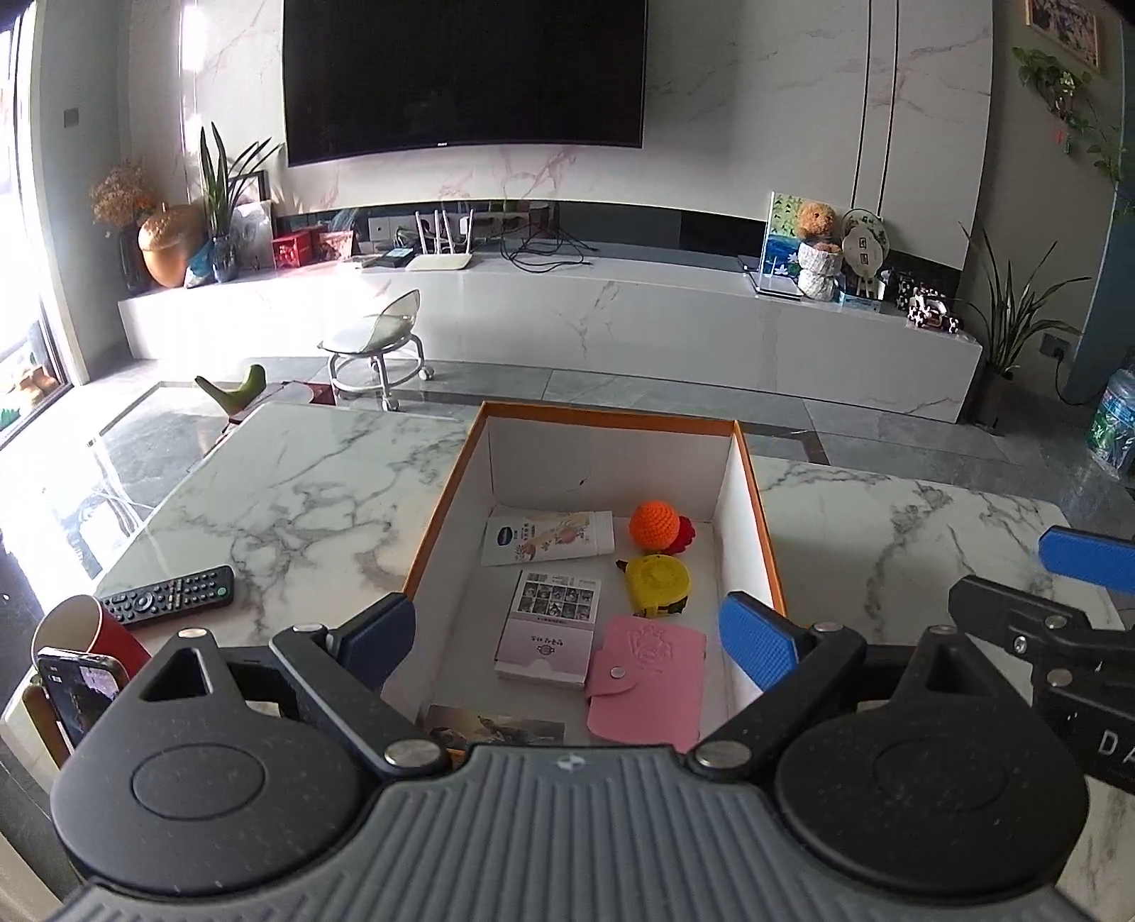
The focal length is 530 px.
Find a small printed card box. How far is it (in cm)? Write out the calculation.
Pixel: (550, 628)
Edges: (505, 620), (594, 634)
Apparent size = √((594 - 505)² + (634 - 620)²) = 90 px
True size ≈ 6.4 cm
Distance = focal length · true size / apparent size = 530 · 6.4 / 90 = 37.7 cm
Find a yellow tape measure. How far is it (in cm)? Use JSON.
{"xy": [657, 582], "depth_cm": 40.8}
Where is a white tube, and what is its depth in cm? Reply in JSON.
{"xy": [547, 540], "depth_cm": 44.8}
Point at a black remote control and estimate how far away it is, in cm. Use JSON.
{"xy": [171, 594], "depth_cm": 37.4}
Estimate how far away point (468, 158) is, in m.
1.503
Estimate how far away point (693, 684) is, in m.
0.334
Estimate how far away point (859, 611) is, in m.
0.409
